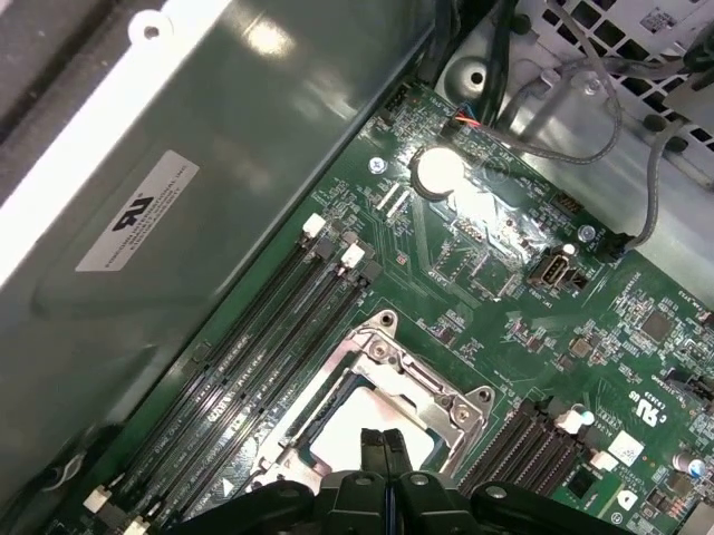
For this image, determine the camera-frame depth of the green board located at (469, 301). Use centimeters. About 19.9 centimeters
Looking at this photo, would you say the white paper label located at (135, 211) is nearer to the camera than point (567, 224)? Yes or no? Yes
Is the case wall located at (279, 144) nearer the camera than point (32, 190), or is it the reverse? Point (32, 190)
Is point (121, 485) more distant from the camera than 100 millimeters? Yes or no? Yes
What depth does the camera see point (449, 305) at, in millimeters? About 199 millimeters
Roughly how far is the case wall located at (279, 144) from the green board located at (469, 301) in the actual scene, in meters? About 0.112 meters
